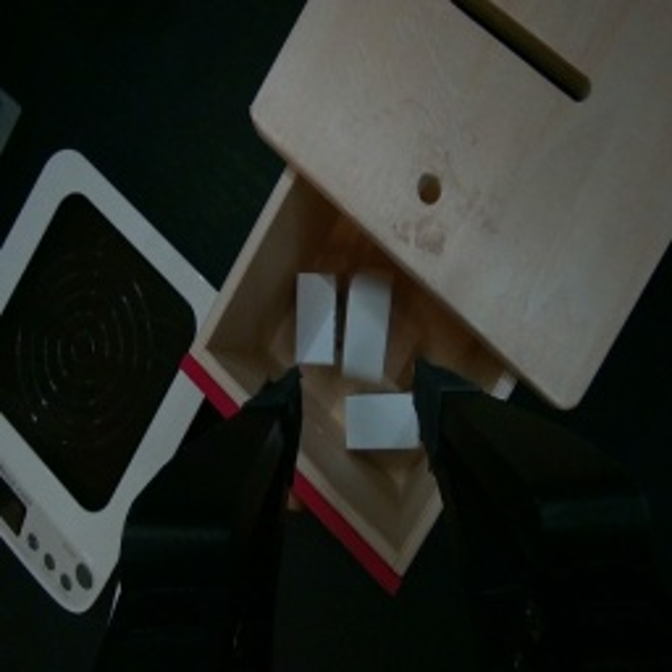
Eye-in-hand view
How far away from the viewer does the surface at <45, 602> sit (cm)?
25.7
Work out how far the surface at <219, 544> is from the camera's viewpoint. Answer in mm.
71
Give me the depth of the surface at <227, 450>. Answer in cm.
9.2
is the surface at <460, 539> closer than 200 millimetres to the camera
yes
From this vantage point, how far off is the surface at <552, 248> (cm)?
14.1
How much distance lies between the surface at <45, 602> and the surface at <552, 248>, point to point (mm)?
319
